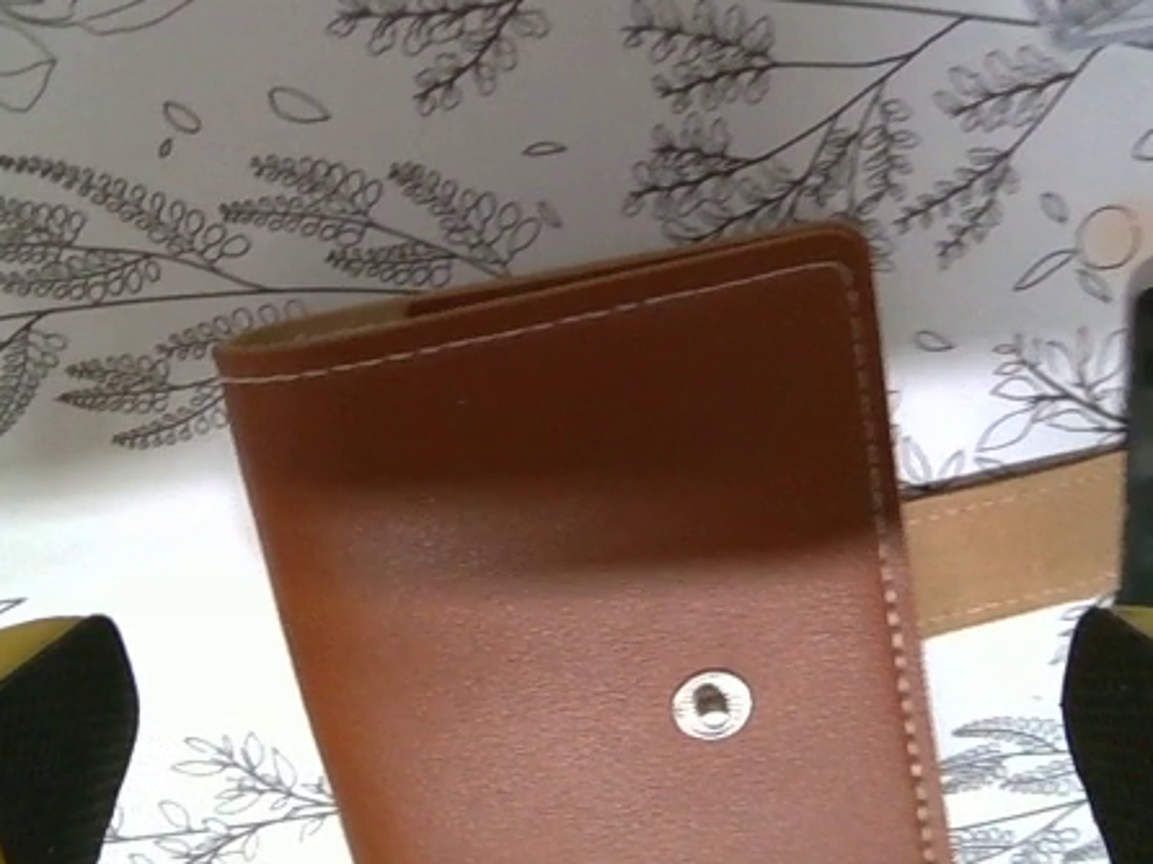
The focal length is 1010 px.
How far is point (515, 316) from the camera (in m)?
0.105
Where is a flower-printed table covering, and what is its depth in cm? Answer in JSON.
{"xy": [192, 6], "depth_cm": 11.4}
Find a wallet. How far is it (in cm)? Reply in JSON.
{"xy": [577, 516], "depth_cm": 11.0}
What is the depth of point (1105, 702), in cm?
8.6
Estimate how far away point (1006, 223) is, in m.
0.133
